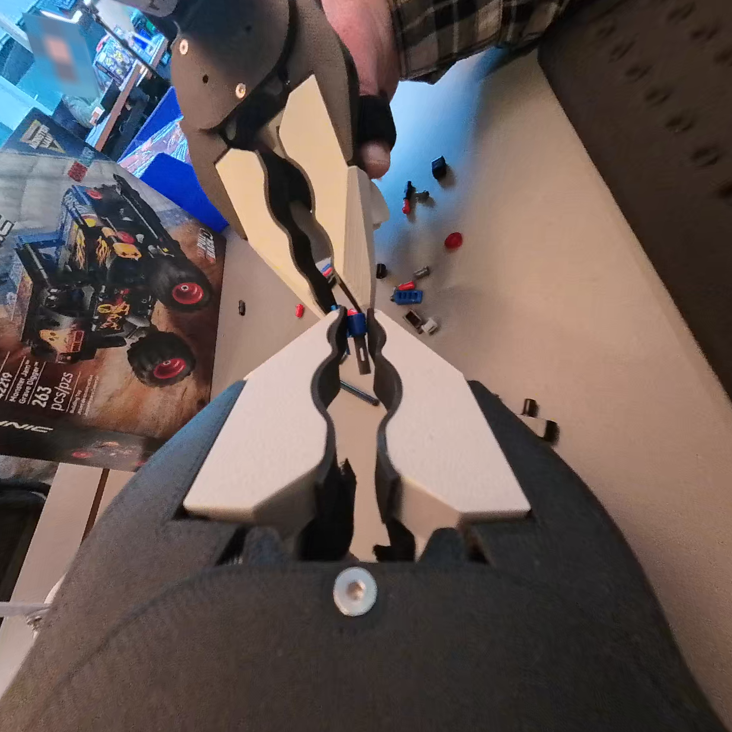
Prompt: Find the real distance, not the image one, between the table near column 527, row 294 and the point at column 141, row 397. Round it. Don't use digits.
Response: Eleven inches.

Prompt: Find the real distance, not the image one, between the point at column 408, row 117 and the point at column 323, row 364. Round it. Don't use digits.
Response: Eleven inches.

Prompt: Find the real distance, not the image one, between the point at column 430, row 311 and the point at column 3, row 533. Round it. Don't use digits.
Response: Fifty-five inches.

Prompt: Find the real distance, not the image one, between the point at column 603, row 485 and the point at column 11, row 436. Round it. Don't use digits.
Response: Thirteen inches.

